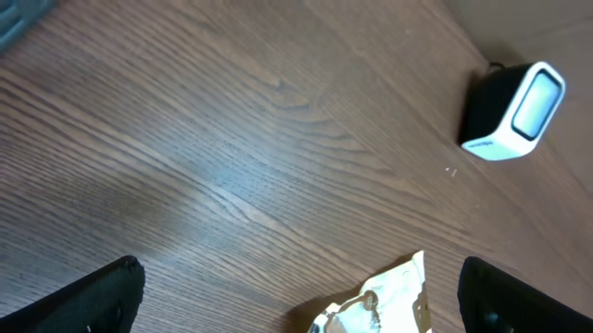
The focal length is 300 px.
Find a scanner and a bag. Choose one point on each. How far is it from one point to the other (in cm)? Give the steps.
Scanner: pixel (516, 110), depth ≈ 38.2 cm
Bag: pixel (389, 301), depth ≈ 35.0 cm
Gap across the image ≈ 28.8 cm
Depth gap = 38.2 - 35.0 = 3.2 cm
Distance = √(gap across the image² + depth gap²) = √(28.8² + 3.2²) = 29.0 cm
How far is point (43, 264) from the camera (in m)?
0.213
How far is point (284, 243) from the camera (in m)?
0.304
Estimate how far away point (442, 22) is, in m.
0.421
